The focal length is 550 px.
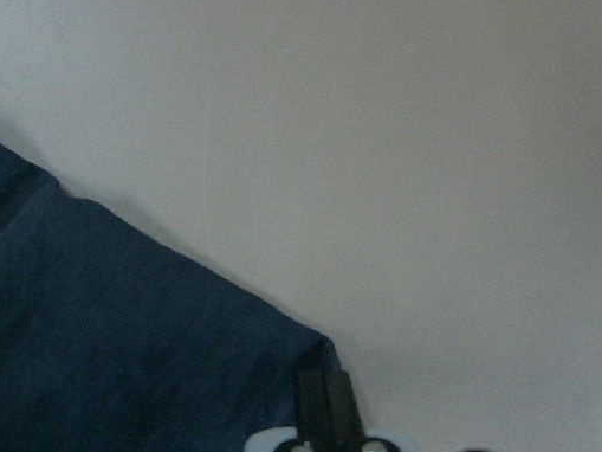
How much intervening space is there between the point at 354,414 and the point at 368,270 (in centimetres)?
6.0

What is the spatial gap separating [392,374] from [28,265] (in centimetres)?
11.9

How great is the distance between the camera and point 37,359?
16.2 cm

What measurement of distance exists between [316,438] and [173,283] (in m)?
0.076

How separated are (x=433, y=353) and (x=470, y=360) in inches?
0.44

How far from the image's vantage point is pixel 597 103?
0.653 feet

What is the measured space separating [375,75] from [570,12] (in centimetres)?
7.9

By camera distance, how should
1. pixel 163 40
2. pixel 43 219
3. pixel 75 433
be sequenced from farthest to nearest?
1. pixel 163 40
2. pixel 43 219
3. pixel 75 433

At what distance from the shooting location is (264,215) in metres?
0.188

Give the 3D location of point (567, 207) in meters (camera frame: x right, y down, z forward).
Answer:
(0.089, -0.006, 0.187)

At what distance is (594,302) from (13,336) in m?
0.180

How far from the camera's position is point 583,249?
183mm

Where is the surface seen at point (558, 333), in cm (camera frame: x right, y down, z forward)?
(8.0, 3.3, 17.4)

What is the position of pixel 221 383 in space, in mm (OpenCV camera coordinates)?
(-23, 46, 160)

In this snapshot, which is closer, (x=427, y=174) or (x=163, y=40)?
(x=427, y=174)

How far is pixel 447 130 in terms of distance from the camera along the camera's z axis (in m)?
0.199

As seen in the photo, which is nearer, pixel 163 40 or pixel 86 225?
pixel 86 225

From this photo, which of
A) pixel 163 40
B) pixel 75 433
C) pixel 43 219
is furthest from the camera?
pixel 163 40

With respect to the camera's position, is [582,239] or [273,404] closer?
[273,404]

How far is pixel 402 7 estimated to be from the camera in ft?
0.711

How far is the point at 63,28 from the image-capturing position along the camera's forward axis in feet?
0.753

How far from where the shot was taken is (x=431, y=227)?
0.607 feet

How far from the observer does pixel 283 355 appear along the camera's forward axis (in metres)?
0.162
